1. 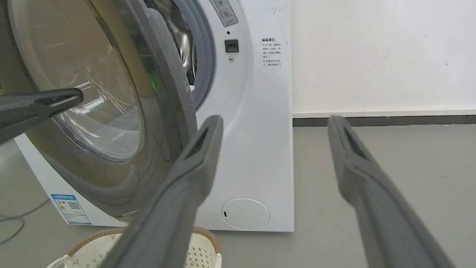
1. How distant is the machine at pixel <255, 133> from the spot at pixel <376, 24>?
approx. 61.2 cm
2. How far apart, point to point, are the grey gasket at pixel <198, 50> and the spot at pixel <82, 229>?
approx. 62.9 cm
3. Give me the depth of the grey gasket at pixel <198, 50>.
approx. 44.6 cm
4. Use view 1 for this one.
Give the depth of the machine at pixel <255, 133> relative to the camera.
approx. 50.0 cm
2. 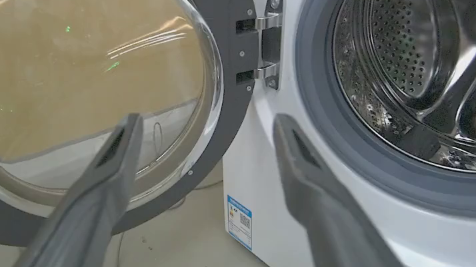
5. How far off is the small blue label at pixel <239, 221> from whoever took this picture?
approx. 69.1 cm
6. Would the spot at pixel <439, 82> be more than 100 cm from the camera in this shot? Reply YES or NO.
NO
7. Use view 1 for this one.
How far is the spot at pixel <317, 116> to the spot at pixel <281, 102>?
approx. 59.2 cm
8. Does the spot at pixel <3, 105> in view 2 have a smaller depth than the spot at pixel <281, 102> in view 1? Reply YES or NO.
YES
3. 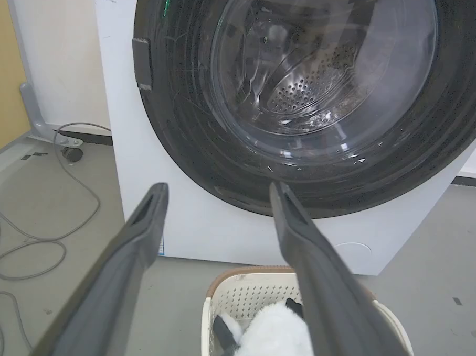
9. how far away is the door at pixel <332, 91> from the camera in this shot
approx. 41.9 cm
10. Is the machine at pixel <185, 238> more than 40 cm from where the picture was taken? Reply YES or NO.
YES
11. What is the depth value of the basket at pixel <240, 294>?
approx. 49.0 cm
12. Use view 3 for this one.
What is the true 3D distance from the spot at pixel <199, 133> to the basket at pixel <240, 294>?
approx. 31.4 cm
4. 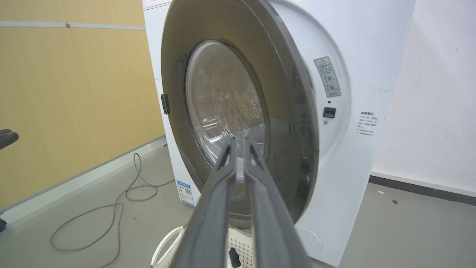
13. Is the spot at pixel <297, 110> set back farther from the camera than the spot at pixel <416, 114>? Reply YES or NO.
NO
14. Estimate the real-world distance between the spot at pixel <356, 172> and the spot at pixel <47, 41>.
approx. 115.5 cm
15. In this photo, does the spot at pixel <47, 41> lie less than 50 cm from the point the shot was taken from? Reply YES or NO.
NO
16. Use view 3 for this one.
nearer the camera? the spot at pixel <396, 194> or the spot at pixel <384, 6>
the spot at pixel <384, 6>
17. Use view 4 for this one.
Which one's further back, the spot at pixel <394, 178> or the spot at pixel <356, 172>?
the spot at pixel <394, 178>
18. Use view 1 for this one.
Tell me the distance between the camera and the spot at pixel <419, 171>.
approx. 76.1 cm
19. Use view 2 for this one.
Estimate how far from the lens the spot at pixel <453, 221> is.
approx. 40.4 cm
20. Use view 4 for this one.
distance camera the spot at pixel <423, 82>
approx. 62.7 cm
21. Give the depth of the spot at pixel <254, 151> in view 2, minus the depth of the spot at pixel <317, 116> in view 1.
-42.0 cm
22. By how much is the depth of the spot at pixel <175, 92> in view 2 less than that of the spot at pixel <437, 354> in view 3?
15.3 cm
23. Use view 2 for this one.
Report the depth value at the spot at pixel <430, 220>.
approx. 42.2 cm
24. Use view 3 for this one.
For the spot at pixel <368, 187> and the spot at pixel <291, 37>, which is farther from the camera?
the spot at pixel <368, 187>
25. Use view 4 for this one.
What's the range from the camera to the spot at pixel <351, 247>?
approx. 58.4 cm
